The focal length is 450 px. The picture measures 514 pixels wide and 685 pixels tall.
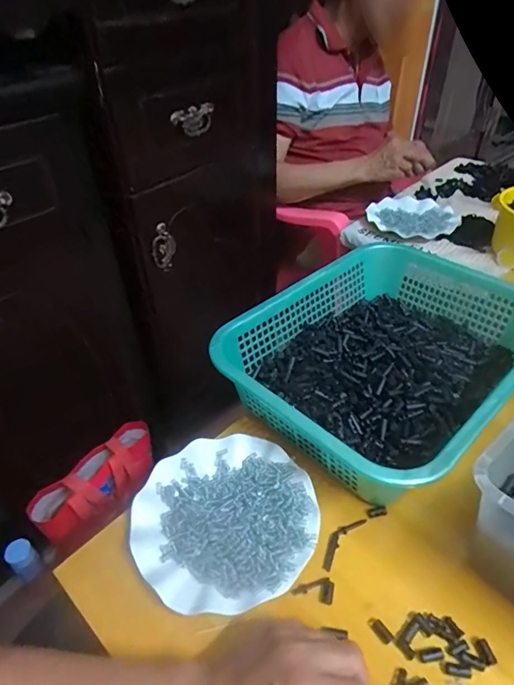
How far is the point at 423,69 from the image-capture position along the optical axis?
156.8cm

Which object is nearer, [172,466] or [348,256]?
[172,466]

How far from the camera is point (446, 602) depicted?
1.322 ft

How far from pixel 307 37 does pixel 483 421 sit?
98.2 centimetres

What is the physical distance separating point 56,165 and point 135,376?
42.3cm

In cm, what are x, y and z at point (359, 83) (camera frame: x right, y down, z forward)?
(25.0, -63.1, 109.5)

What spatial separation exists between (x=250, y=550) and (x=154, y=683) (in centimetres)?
13.0

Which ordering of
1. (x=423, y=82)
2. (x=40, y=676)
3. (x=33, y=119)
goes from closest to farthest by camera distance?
(x=40, y=676) < (x=33, y=119) < (x=423, y=82)

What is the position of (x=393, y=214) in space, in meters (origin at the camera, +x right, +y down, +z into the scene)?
(0.294, -0.276, 0.967)

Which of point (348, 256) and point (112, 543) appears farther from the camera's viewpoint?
point (348, 256)

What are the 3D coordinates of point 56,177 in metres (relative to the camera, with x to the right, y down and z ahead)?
(-0.289, -0.237, 0.646)

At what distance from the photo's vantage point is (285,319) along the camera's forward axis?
618 millimetres

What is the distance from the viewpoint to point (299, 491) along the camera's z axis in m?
0.47

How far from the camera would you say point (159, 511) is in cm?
46.5

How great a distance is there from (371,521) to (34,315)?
22.71 inches

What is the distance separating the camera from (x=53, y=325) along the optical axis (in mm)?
741

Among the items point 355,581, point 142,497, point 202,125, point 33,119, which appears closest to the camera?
point 355,581

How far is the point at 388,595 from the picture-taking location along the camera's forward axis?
409 millimetres

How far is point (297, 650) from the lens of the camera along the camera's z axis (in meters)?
0.31

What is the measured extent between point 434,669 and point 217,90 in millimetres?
801

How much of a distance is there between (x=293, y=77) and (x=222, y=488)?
3.026 ft

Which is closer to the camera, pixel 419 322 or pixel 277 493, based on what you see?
pixel 277 493

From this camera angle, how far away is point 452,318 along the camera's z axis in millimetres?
679
